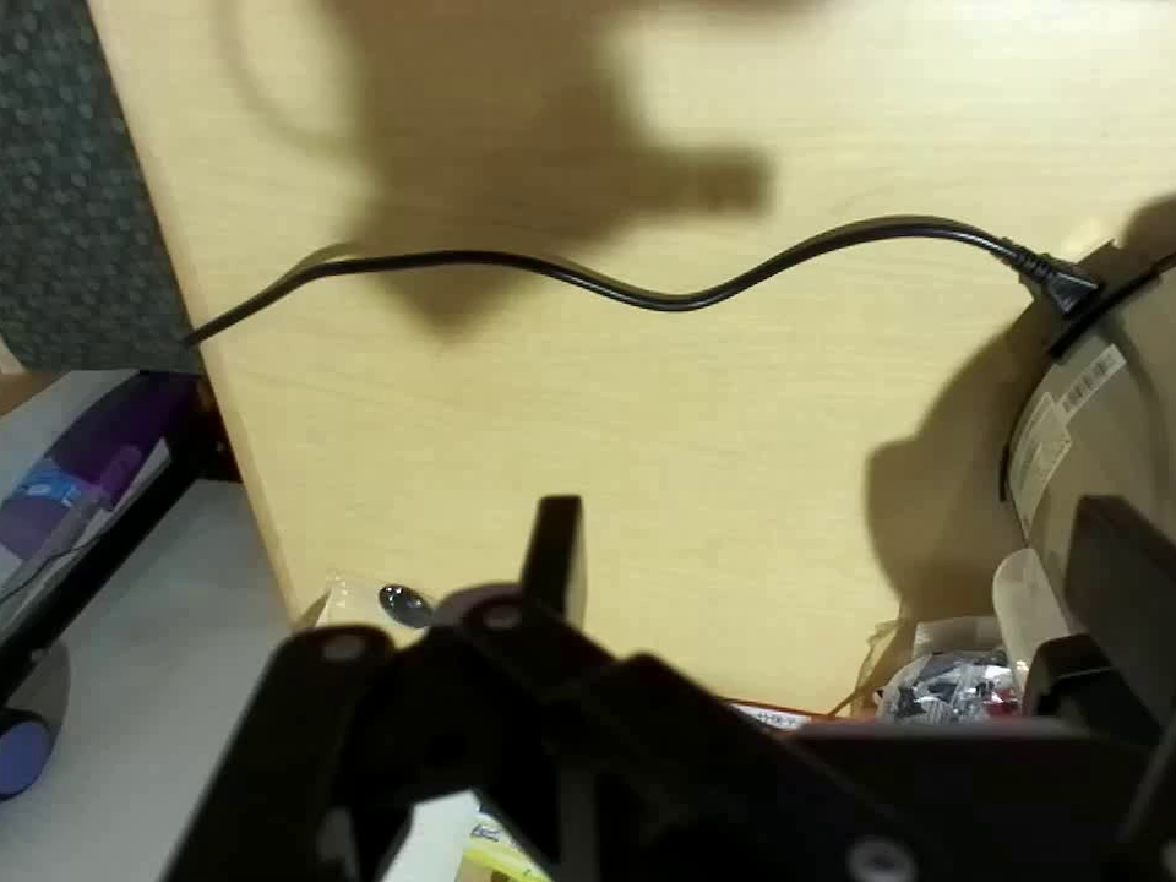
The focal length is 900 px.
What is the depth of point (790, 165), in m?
0.47
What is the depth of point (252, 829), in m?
0.08
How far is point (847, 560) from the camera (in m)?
0.61
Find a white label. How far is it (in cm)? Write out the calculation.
Pixel: (1108, 363)
Edge pixels: (1062, 408), (1119, 351)
Size in the image = √((1119 − 1062)² + (408 − 351)²) = 81 px
Physical size ≈ 3.6 cm
Depth = focal length × physical size ÷ size in the image = 900 × 3.6 ÷ 81 = 40.0 cm
